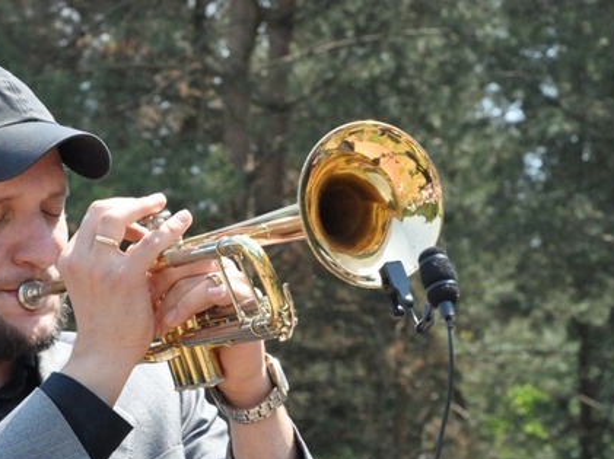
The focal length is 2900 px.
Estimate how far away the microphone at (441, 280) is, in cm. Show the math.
Edge pixels: (428, 248), (451, 320)
Actual size parallel to the image plane ≈ 12.3 cm
Apparent size = sqrt((451 - 428)^2 + (320 - 248)^2) = 76 px
Distance from the camera = focal length * actual size / apparent size = 2900 * 12.3 / 76 = 469.3 cm
